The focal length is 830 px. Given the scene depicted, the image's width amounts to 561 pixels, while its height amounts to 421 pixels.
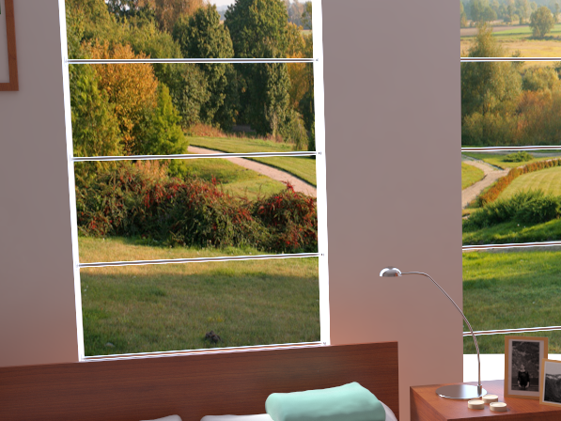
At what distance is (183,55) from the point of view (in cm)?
497

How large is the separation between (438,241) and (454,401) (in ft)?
2.36

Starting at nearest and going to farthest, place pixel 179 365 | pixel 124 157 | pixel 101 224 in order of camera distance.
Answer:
pixel 179 365
pixel 124 157
pixel 101 224

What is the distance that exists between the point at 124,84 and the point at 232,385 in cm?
264

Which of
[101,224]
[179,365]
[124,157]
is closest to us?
[179,365]

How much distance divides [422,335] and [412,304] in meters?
0.13

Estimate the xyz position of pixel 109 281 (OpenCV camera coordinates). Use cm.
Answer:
(-100, 42, 494)

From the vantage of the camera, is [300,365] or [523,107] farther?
[523,107]

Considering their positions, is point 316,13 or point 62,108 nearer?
point 62,108

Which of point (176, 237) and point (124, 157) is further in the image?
point (176, 237)

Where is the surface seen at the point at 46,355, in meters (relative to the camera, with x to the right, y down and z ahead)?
(-0.81, 0.50, 2.90)

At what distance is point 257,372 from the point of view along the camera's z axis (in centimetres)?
274

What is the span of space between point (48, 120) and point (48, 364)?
0.82m

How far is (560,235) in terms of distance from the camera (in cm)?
499

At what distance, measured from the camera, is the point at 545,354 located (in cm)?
253

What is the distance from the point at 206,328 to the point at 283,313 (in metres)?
0.48

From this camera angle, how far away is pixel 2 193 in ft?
9.36

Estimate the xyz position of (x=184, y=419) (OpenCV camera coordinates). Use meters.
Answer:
(-0.31, 0.69, 2.72)

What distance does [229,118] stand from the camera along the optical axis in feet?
16.5

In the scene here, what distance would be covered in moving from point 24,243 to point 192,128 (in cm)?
224

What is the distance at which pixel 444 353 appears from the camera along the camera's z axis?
3094 mm

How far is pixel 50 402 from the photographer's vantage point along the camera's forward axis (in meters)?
2.66

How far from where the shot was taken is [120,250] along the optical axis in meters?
4.94
